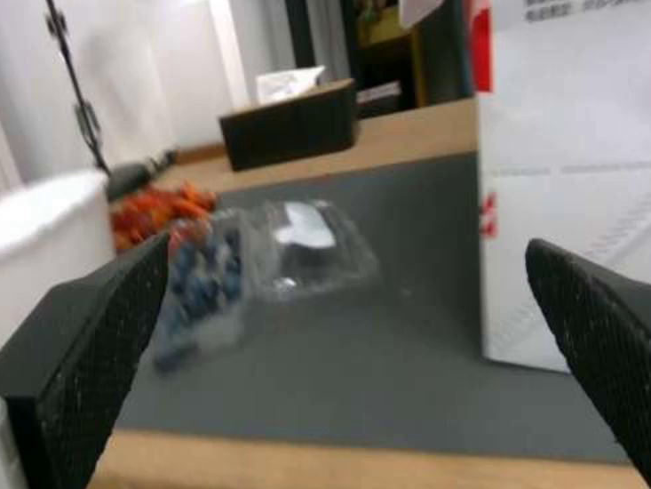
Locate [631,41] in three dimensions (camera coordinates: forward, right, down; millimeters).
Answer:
(197, 139, -69)

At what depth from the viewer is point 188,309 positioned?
0.41 metres

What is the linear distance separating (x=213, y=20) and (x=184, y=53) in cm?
9.0

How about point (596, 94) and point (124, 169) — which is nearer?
point (596, 94)

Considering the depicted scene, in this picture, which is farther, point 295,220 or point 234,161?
point 234,161

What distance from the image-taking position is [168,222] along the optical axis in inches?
22.81

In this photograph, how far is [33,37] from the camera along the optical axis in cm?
98.0

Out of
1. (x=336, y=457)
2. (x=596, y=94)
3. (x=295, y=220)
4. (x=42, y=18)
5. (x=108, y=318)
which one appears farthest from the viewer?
(x=42, y=18)

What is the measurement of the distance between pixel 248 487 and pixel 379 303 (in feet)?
0.52

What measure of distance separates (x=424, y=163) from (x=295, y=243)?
9.50 inches

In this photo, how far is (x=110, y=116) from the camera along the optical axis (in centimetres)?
100.3

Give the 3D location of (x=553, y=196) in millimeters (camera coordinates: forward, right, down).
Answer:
(232, 121, -20)

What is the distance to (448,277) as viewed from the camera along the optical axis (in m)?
0.37

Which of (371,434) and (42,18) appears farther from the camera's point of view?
(42,18)

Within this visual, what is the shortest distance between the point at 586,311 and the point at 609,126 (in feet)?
0.49

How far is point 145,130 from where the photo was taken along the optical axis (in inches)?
39.12

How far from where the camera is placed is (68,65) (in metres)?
0.88

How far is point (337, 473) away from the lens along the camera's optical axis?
253mm

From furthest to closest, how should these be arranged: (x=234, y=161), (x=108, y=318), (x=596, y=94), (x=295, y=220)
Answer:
(x=234, y=161), (x=295, y=220), (x=596, y=94), (x=108, y=318)

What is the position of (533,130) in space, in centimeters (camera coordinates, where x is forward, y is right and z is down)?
(22.4, 10.7, -4.4)

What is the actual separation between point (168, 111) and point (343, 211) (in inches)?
22.60

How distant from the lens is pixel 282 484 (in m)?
0.25

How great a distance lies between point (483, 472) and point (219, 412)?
0.18m
